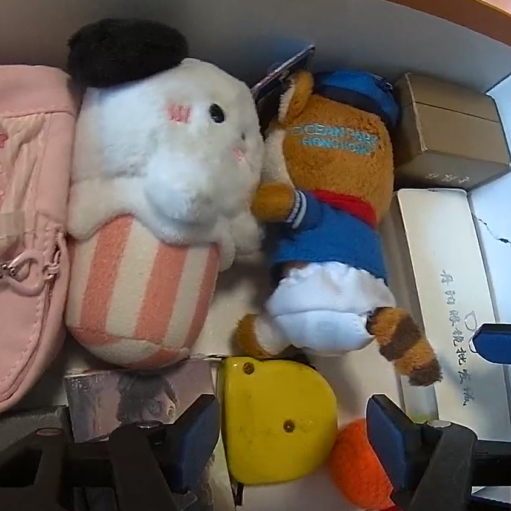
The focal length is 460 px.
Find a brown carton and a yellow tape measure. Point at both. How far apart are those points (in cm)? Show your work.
Brown carton: pixel (451, 142), depth ~ 19.4 cm
Yellow tape measure: pixel (275, 417), depth ~ 17.5 cm
Offset across the image ~ 14.4 cm
Depth offset = 19.4 - 17.5 = 1.9 cm
Distance = sqrt(offset across the image**2 + depth offset**2) = sqrt(14.4**2 + 1.9**2) = 14.5 cm
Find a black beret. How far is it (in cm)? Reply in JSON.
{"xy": [127, 53], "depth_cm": 12.0}
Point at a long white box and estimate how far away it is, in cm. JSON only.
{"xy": [451, 293], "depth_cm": 21.5}
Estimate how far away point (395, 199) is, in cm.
21.2
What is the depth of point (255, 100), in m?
0.168
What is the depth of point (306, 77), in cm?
17.1
